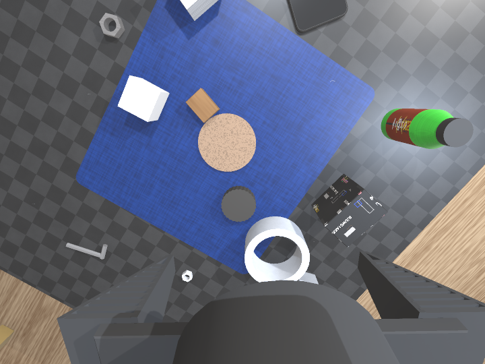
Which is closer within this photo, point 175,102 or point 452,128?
point 452,128

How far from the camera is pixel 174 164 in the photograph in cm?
44.3

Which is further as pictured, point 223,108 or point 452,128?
point 223,108

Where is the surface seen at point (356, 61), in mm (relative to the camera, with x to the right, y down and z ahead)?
(161, -169, 397)

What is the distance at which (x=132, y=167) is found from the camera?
446 mm

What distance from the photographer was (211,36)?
0.393 m

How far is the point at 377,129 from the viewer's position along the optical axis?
1.381ft

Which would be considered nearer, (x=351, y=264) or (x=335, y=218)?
(x=335, y=218)

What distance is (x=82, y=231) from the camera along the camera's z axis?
479 mm

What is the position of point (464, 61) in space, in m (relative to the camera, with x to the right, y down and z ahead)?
(0.309, -0.168, 0.393)

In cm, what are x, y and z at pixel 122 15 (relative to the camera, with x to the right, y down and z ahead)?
(-16.5, -23.0, 38.9)

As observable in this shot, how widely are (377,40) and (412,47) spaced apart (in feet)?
0.168

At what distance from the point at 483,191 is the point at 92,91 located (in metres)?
1.388

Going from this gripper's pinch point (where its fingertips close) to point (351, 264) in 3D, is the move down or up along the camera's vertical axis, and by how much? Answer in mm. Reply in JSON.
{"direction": "down", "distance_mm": 99}

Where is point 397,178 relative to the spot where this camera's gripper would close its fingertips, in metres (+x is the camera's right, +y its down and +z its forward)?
(0.229, -0.046, 0.295)

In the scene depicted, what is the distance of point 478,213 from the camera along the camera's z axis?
1148 millimetres

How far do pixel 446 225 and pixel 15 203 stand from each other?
141.4 centimetres

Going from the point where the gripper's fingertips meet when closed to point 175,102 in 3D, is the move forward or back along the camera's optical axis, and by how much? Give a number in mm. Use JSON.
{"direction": "forward", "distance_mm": 273}

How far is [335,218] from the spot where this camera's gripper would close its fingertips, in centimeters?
25.1

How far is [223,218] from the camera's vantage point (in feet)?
1.525

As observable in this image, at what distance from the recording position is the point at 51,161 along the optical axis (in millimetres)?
447

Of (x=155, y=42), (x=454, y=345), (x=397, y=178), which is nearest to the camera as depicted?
(x=454, y=345)

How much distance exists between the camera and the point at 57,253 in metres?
0.491

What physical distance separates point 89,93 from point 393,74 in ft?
1.445

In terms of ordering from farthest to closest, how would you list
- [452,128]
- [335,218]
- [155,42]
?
[155,42], [335,218], [452,128]

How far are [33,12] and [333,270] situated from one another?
0.598m

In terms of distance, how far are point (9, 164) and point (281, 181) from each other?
435 mm
